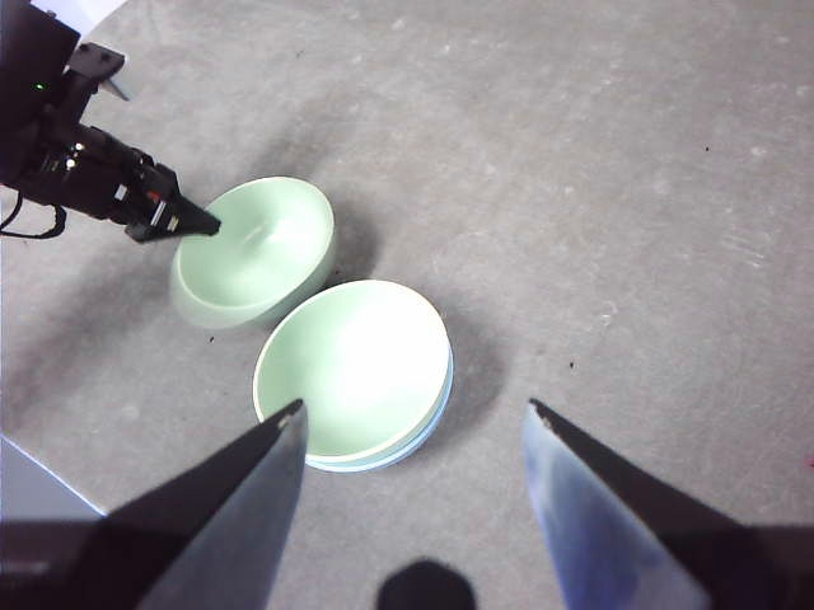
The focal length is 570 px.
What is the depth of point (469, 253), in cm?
49.1
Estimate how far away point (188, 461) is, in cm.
44.3
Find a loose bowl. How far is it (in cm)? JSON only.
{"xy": [255, 268], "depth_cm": 52.7}
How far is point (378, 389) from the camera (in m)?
0.419
